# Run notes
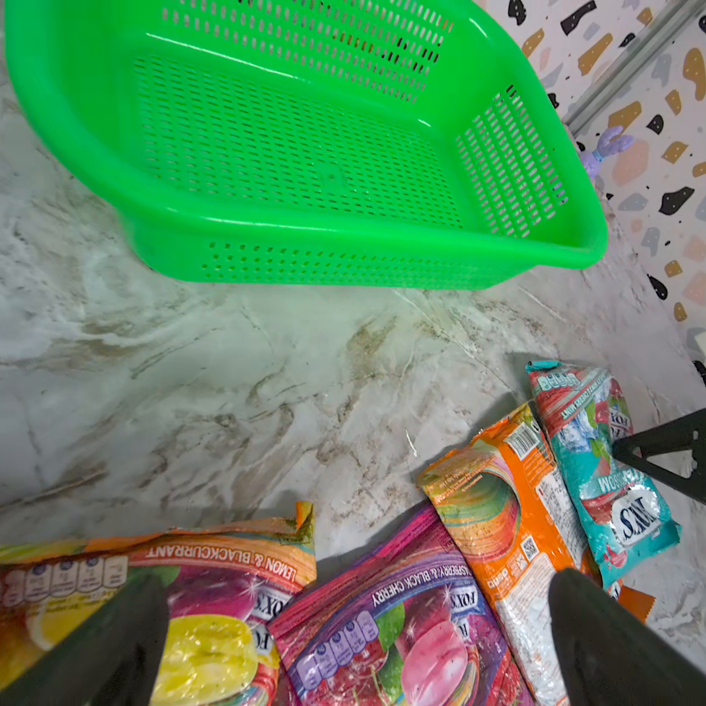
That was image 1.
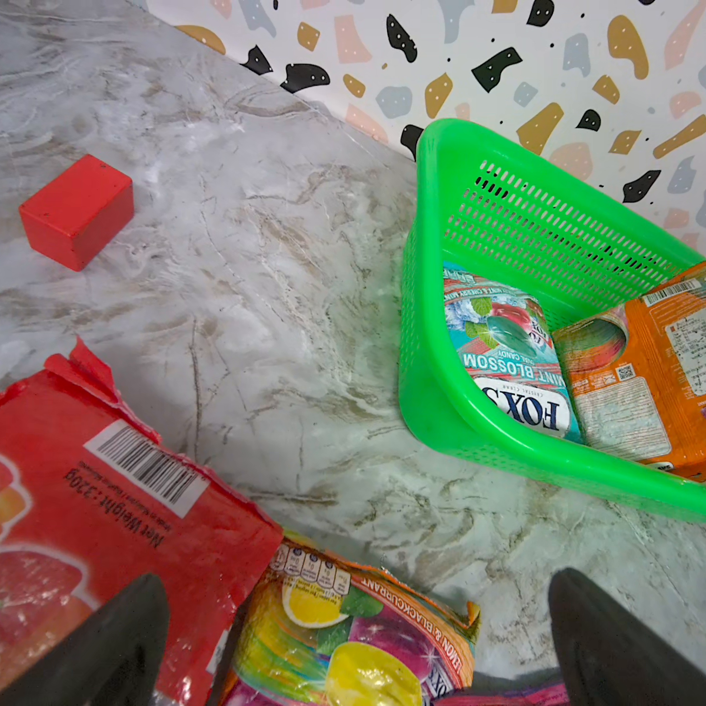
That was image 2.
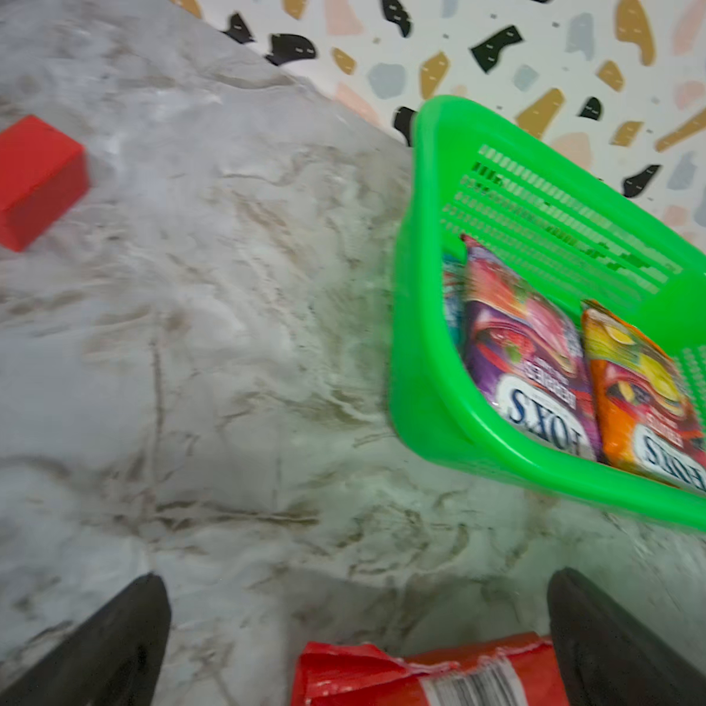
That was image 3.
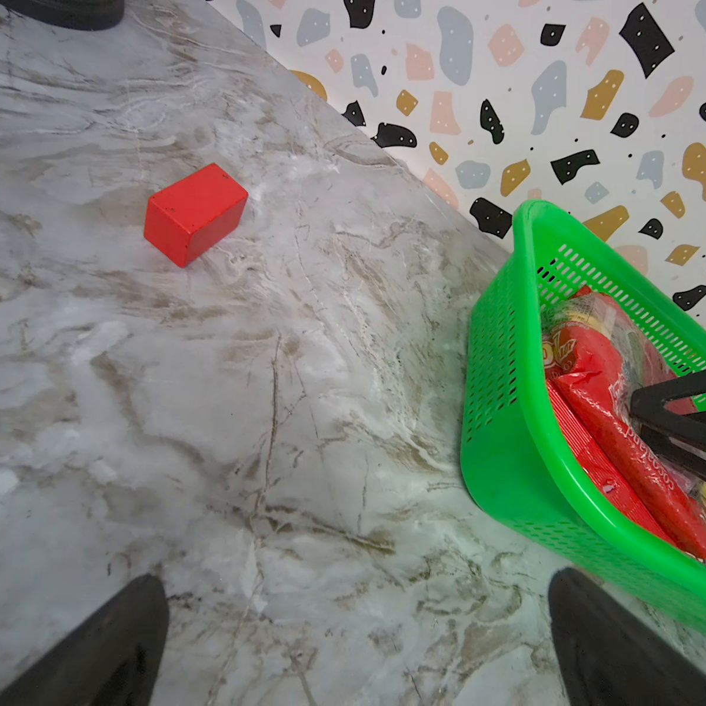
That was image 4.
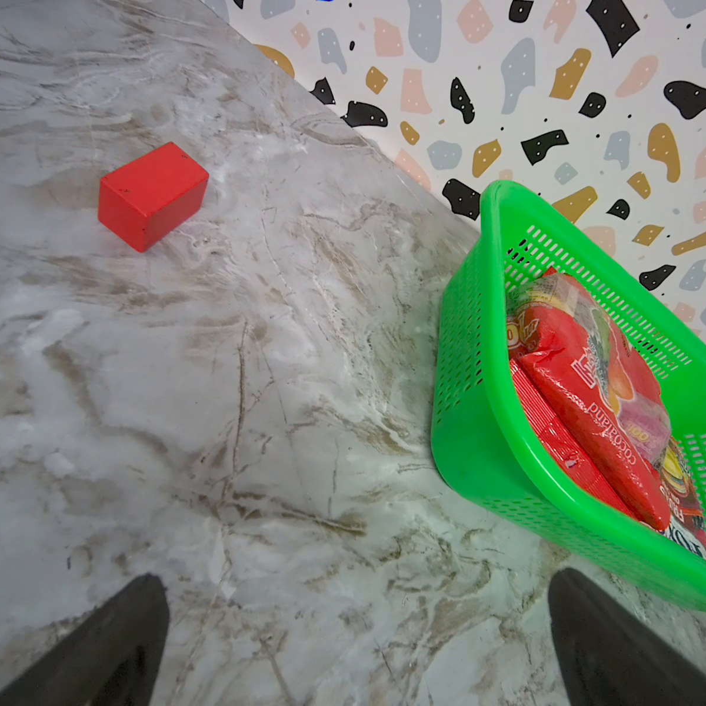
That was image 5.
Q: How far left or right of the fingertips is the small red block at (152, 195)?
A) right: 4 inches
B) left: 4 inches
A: B) left: 4 inches
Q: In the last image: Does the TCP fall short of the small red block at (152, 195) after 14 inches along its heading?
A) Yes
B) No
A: B) No
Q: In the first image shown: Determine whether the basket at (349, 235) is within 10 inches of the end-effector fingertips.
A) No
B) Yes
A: B) Yes
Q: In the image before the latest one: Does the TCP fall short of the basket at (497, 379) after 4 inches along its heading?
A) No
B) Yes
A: B) Yes
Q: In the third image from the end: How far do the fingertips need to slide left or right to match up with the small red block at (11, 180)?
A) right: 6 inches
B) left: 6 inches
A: B) left: 6 inches
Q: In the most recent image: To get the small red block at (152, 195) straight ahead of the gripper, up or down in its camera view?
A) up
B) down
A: A) up
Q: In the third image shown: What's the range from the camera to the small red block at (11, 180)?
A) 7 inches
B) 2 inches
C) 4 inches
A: A) 7 inches
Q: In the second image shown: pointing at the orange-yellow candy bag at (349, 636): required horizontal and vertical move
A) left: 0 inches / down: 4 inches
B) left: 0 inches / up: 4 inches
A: A) left: 0 inches / down: 4 inches
